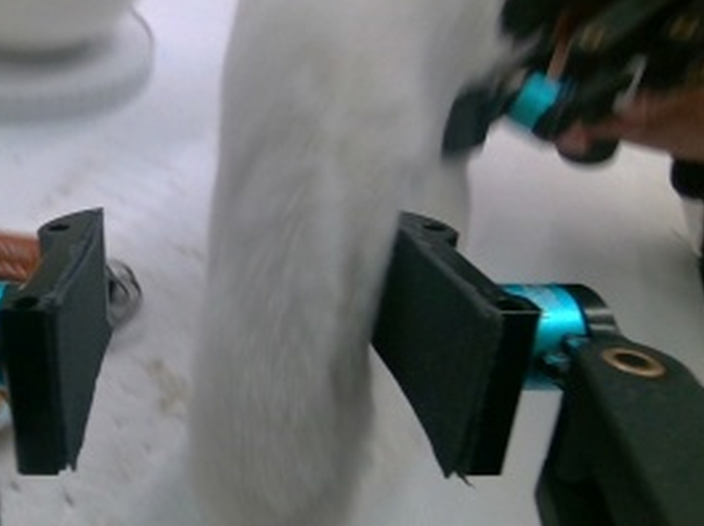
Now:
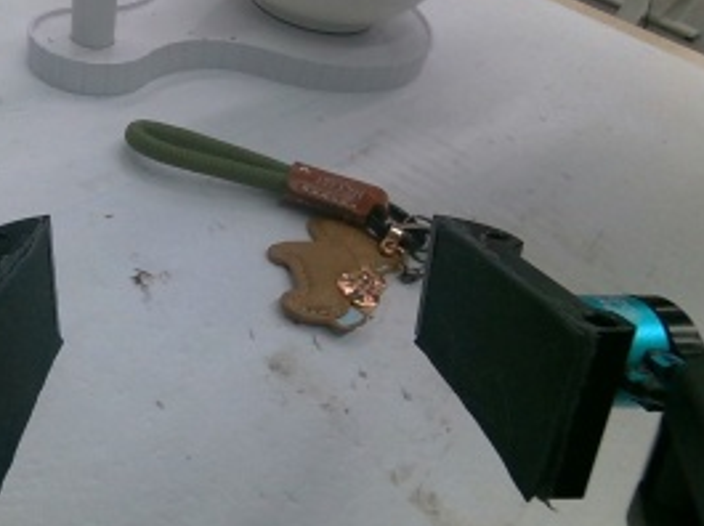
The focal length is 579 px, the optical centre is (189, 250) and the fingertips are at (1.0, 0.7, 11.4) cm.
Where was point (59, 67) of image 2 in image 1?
out of view
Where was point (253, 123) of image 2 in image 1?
out of view
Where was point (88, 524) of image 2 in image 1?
out of view
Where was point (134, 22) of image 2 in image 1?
out of view
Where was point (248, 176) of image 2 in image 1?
out of view
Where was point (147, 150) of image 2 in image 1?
out of view
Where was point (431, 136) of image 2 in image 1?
[148, 159]
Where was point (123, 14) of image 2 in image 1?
out of view
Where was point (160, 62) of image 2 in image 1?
out of view
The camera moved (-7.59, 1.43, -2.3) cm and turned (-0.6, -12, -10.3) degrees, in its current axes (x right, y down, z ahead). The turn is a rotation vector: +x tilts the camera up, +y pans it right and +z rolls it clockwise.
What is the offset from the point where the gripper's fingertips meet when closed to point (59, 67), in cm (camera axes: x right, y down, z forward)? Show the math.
Match in image 1: out of view, so can't triangulate
Depth by eye ≈ 25.2 cm
Right of the camera = (x - centre x) * depth / focal length = (59 - 189) * 25.2 / 579 = -5.7 cm
Down from the camera = (y - centre y) * depth / focal length = (67 - 250) * 25.2 / 579 = -8.0 cm
From the fingertips = (right, down, depth) - fingertips = (-5.7, -8.0, 25.2) - (1.0, 0.7, 11.4) = (-6.7, -8.7, 13.8) cm
Between the fingers? no
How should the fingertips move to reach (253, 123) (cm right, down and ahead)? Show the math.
Match in image 1: out of view, so can't triangulate
Depth by eye ≈ 26.4 cm
Right of the camera = (x - centre x) * depth / focal length = (253 - 189) * 26.4 / 579 = 2.9 cm
Down from the camera = (y - centre y) * depth / focal length = (123 - 250) * 26.4 / 579 = -5.8 cm
From the fingertips = (right, down, depth) - fingertips = (2.9, -5.8, 26.4) - (1.0, 0.7, 11.4) = (1.9, -6.5, 15.0) cm
Between the fingers? no
